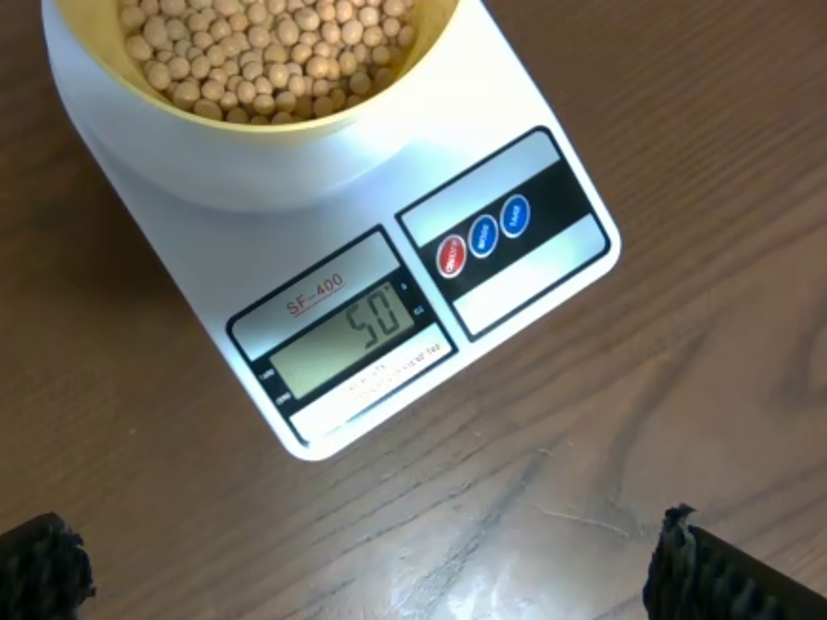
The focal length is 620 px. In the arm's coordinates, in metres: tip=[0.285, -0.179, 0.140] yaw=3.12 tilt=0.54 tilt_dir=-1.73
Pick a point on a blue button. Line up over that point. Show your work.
Blue button: pixel (516, 210)
Spot straight below the gripper: (339, 458)
Error right in the image ≈ 0.064 m
Error up in the image ≈ 0.093 m
Image right, in the arm's axes = (cos(yaw), sin(yaw)) = (cos(3.12), sin(3.12)) = (-1.000, 0.022)
Image up, in the arm's axes = (-sin(yaw), cos(yaw)) = (-0.022, -1.000)
Move = error right * image right + error up * image up = 0.064 * (-1.000, 0.022) + 0.093 * (-0.022, -1.000) = (-0.066, -0.092) m
Target = tip + move = (0.285, -0.179) + (-0.066, -0.092) = (0.219, -0.271) m
Distance to move = sqrt((-0.066)^2 + (-0.092)^2) = 0.113 m
Lined up already (within 0.02 m)? 0.113 >= 0.02, so no
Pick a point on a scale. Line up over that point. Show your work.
Scale: pixel (360, 291)
Spot straight below the gripper: (339, 458)
Error right in the image ≈ 0.006 m
Error up in the image ≈ 0.062 m
Image right, in the arm's axes = (cos(yaw), sin(yaw)) = (cos(3.12), sin(3.12)) = (-1.000, 0.022)
Image up, in the arm's axes = (-sin(yaw), cos(yaw)) = (-0.022, -1.000)
Move = error right * image right + error up * image up = 0.006 * (-1.000, 0.022) + 0.062 * (-0.022, -1.000) = (-0.007, -0.062) m
Target = tip + move = (0.285, -0.179) + (-0.007, -0.062) = (0.278, -0.241) m
Distance to move = sqrt((-0.007)^2 + (-0.062)^2) = 0.062 m
Lined up already (within 0.02 m)? 0.062 >= 0.02, so no
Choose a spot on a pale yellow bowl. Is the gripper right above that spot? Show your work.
Pale yellow bowl: pixel (103, 27)
Spot straight below the gripper: (339, 458)
Error right in the image ≈ -0.071 m
Error up in the image ≈ 0.129 m
Image right, in the arm's axes = (cos(yaw), sin(yaw)) = (cos(3.12), sin(3.12)) = (-1.000, 0.022)
Image up, in the arm's axes = (-sin(yaw), cos(yaw)) = (-0.022, -1.000)
Move = error right * image right + error up * image up = -0.071 * (-1.000, 0.022) + 0.129 * (-0.022, -1.000) = (0.068, -0.131) m
Target = tip + move = (0.285, -0.179) + (0.068, -0.131) = (0.353, -0.310) m
Distance to move = sqrt(0.068^2 + (-0.131)^2) = 0.148 m
Lined up (within 0.02 m)? 0.148 >= 0.02, so no
